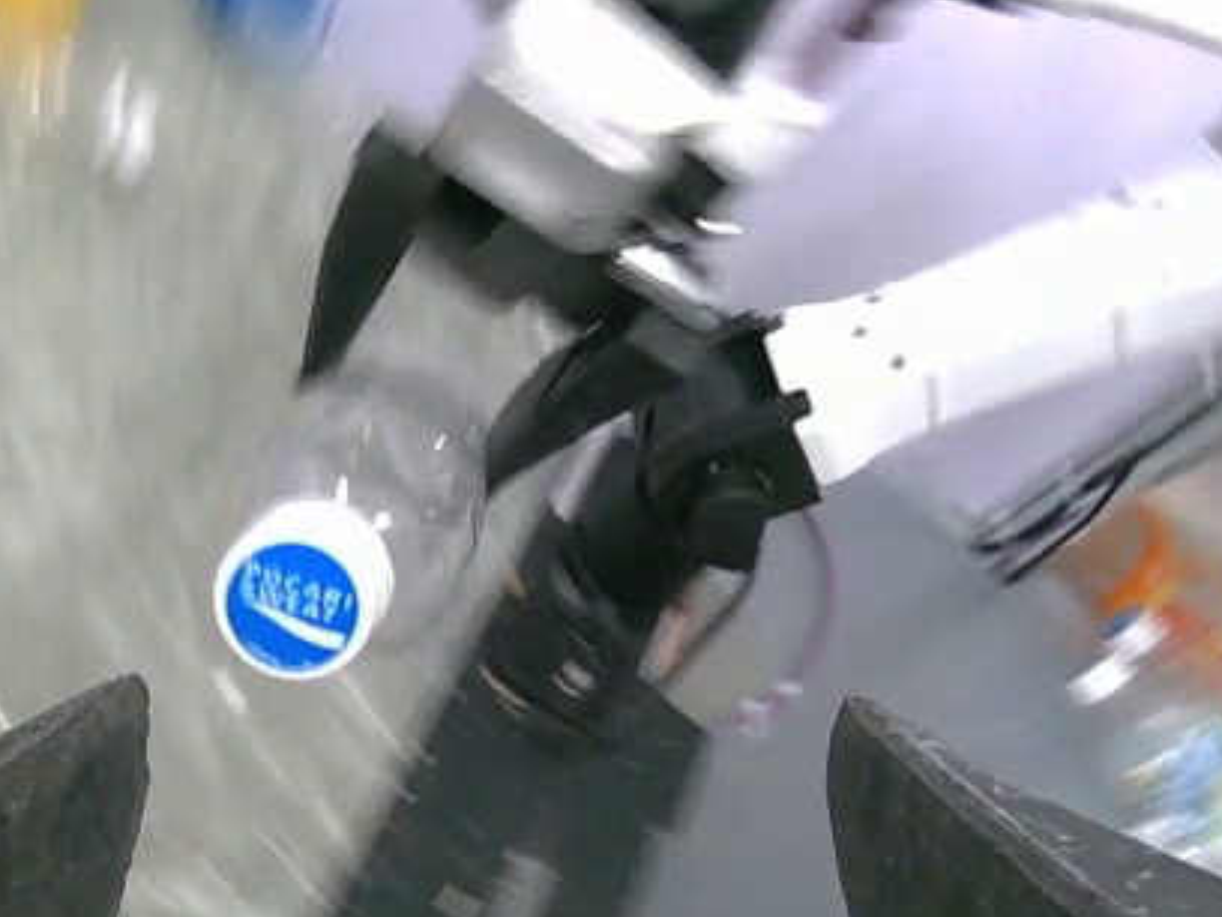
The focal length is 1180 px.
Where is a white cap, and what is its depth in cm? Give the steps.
Pixel: (304, 585)
Endpoints: (239, 656), (370, 524)
Apparent size = sqrt((370 - 239)**2 + (656 - 524)**2) = 186 px
Real size ~ 3.4 cm
Depth = focal length * real size / apparent size = 1180 * 3.4 / 186 = 21.6 cm
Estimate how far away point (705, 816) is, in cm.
54.1
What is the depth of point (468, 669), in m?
0.52
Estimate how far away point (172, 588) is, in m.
0.46
